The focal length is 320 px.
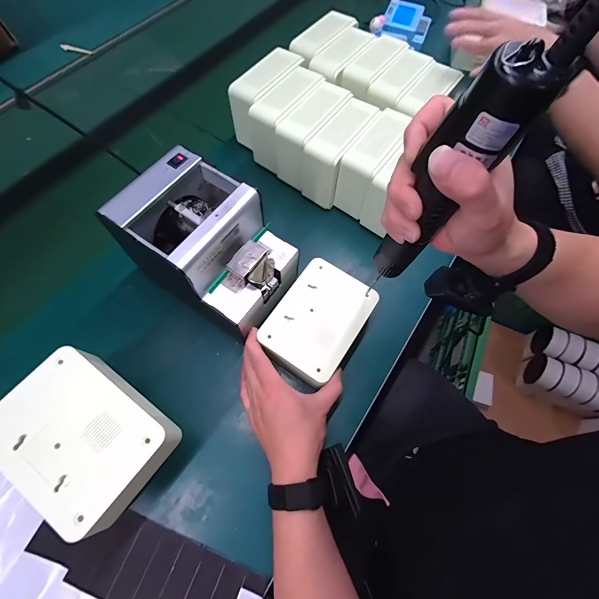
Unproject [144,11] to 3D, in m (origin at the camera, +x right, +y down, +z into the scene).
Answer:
(-0.420, -0.780, 0.863)

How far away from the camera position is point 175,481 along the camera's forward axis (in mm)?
361

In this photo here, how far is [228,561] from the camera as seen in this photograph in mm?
334

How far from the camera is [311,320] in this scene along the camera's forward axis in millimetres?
395

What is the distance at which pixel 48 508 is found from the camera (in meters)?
0.253

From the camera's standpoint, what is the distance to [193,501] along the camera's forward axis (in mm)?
356

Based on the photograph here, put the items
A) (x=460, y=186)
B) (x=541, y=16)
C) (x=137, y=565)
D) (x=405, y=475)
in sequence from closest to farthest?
1. (x=460, y=186)
2. (x=137, y=565)
3. (x=405, y=475)
4. (x=541, y=16)

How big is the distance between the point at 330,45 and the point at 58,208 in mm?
564

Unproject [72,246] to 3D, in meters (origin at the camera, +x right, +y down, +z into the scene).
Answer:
(-0.428, -0.100, 0.602)

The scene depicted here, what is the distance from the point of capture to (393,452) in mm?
512

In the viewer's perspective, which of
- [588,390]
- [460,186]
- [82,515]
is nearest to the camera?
[460,186]

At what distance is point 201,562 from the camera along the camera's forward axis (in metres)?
0.332

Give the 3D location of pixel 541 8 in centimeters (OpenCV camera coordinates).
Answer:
(52.2, -62.7, 68.6)

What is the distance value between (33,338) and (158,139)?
15.65 inches

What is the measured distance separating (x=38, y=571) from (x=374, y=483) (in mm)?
395

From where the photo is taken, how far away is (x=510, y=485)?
463 mm

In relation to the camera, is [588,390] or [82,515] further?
[588,390]

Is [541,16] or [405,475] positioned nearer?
[405,475]

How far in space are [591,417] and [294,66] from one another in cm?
117.4

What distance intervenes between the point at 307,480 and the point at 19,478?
0.244 m

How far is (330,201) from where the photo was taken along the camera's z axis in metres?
0.503

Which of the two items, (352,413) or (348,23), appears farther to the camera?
(348,23)

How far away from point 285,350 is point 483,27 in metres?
0.554
